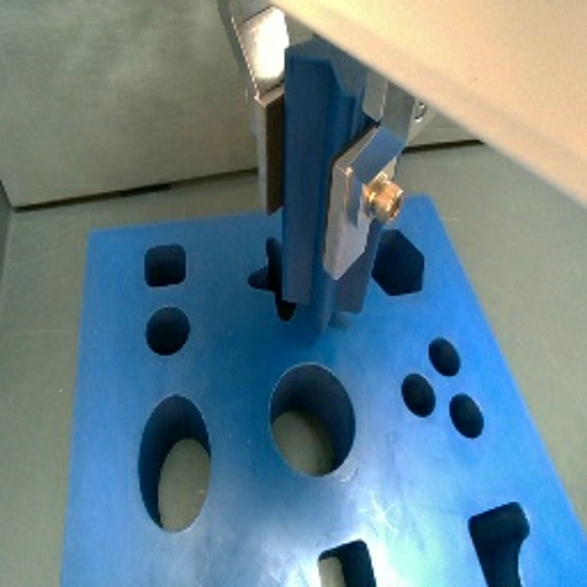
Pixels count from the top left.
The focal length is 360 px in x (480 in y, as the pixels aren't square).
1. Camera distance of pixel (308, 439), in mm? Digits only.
220
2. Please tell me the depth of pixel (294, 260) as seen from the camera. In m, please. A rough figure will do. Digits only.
0.16
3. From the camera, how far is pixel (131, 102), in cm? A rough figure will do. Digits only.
28
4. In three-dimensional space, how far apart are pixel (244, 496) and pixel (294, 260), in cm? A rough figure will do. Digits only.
8
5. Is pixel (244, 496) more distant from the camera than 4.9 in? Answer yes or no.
yes
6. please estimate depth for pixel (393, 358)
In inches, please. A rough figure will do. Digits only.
8
